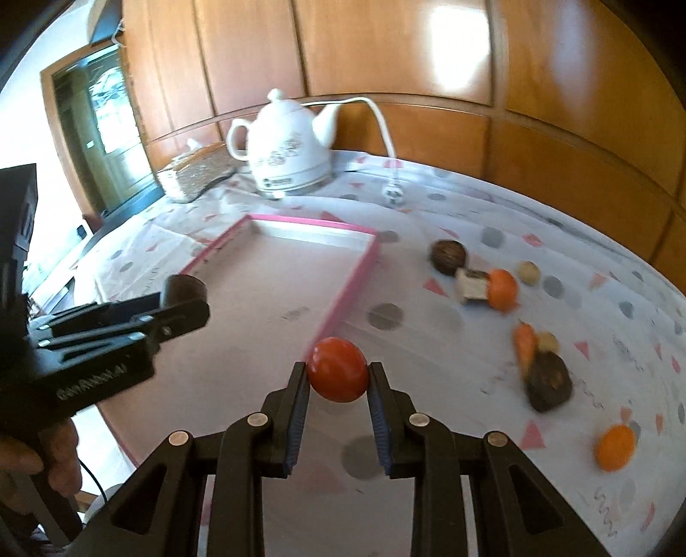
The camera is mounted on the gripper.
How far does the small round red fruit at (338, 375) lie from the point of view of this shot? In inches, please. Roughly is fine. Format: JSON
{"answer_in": 4}
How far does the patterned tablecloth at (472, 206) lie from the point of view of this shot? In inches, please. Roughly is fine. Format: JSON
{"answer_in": 14}
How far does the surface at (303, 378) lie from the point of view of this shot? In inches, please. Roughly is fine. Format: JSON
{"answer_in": 4}
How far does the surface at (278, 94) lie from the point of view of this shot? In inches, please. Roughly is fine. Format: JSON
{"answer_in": 13}
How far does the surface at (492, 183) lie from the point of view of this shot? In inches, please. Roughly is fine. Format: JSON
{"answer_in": 14}
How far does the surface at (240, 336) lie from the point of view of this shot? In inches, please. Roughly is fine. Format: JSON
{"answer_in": 9}
